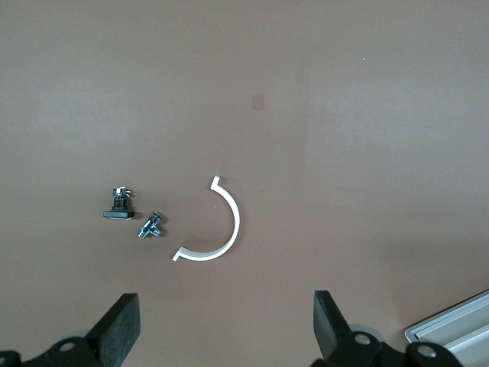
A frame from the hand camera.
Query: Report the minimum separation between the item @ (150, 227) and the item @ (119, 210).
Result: 2.8 cm
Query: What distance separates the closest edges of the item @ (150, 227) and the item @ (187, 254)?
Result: 4.7 cm
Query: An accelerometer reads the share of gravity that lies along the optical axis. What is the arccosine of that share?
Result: 7 degrees
